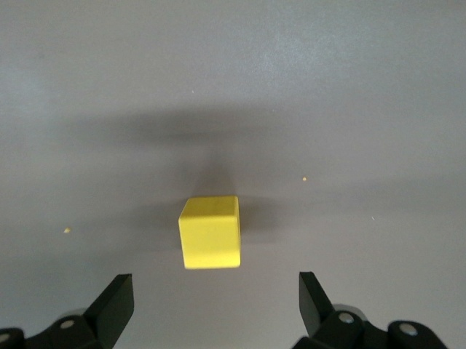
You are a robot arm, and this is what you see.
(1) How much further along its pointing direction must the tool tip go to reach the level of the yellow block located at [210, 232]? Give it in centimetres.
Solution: approximately 7 centimetres
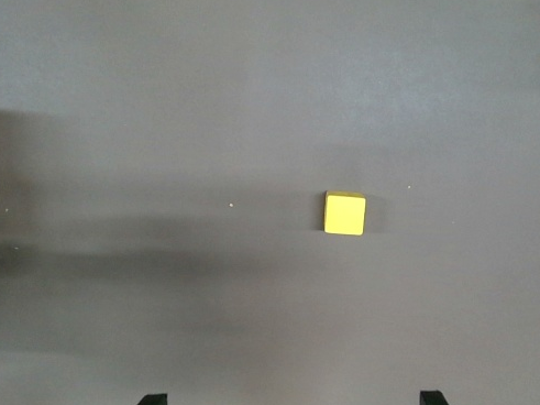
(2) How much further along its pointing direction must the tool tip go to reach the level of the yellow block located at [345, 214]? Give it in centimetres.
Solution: approximately 40 centimetres
